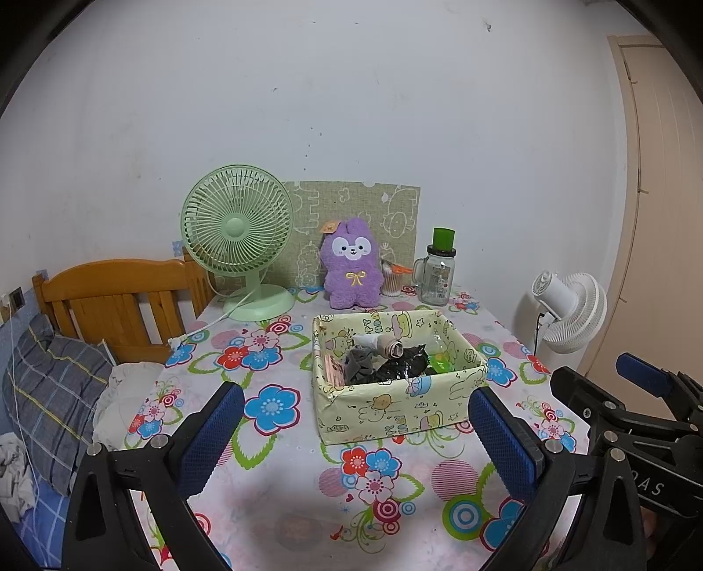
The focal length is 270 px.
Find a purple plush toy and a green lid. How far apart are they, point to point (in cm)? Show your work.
Purple plush toy: pixel (350, 251), depth: about 61.4 cm
Green lid: pixel (443, 238), depth: about 59.3 cm
Offset in the image plane: about 21.8 cm
Depth offset = 61.4 - 59.3 = 2.1 cm
Total distance = sqrt(offset in the image plane^2 + depth offset^2) = sqrt(21.8^2 + 2.1^2) = 21.9 cm
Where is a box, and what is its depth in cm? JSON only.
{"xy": [357, 413], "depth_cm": 26.3}
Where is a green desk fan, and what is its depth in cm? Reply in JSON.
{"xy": [237, 213], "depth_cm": 41.6}
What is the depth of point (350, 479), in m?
0.252
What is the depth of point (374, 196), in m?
0.656
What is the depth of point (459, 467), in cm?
26.1
